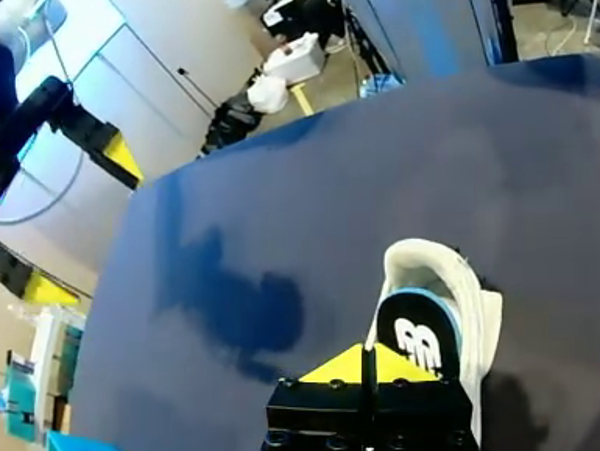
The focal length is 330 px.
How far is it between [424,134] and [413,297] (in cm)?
27.4

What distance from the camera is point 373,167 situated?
16.27 inches

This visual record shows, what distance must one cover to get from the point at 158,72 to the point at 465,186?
2379 millimetres

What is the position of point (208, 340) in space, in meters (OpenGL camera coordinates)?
(-0.134, -0.158, -0.430)

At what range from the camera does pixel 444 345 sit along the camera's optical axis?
182 millimetres

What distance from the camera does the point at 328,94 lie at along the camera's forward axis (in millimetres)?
2076

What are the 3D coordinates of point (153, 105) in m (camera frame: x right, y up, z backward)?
(-1.077, 0.820, -2.072)

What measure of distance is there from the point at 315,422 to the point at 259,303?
0.346 meters

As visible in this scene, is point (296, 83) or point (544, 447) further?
point (296, 83)

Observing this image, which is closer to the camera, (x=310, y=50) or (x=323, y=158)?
(x=323, y=158)

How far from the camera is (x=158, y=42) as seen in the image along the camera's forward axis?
200.2cm

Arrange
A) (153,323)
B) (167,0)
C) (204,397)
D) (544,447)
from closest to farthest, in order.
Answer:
(544,447), (204,397), (153,323), (167,0)

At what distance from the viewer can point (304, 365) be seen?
1.073ft

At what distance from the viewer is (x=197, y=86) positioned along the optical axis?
2321 mm

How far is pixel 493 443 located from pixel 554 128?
340mm

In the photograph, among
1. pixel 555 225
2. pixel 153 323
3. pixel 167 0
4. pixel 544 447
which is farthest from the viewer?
pixel 167 0

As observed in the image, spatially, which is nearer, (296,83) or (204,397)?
(204,397)

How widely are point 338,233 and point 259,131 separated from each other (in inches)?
81.47

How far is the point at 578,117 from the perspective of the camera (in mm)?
267

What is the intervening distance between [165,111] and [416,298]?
2.399 meters

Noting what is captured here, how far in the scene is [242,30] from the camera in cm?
255.4

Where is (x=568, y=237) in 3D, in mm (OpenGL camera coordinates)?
(242, -13, -228)

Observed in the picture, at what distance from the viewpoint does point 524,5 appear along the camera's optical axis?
1499 mm
